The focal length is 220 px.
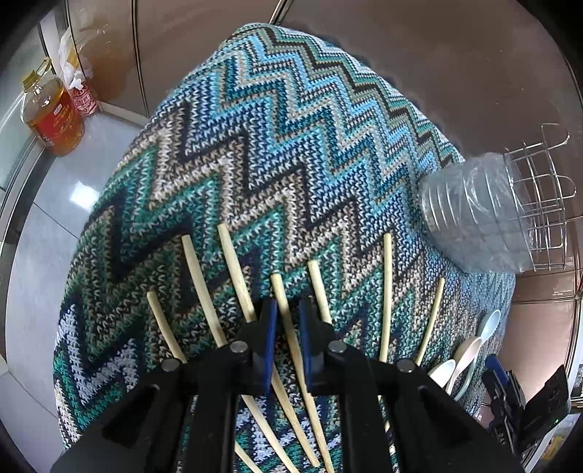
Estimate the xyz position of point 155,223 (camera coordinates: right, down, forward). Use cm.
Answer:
(-6.8, -1.1, 9.9)

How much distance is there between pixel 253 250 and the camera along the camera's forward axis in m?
0.120

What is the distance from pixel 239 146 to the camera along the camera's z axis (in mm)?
119

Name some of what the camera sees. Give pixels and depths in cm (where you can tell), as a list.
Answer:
- oil bottle [51,113]
- zigzag knit cloth [292,127]: 13.6 cm

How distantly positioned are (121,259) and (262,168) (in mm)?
94

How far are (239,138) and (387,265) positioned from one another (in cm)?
13.1

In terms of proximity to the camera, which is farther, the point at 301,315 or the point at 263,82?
the point at 263,82

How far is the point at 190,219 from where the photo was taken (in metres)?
0.107

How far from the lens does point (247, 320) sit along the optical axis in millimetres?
112

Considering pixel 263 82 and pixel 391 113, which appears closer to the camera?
pixel 263 82

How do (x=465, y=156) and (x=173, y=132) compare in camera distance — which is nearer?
(x=173, y=132)

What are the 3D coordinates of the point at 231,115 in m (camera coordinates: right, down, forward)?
(-0.035, -0.079, 0.117)

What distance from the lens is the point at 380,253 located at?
0.152m

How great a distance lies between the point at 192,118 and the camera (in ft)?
0.348

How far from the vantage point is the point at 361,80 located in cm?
17.8

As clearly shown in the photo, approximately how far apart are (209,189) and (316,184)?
0.066 m

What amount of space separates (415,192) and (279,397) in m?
0.196

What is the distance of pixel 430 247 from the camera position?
176mm
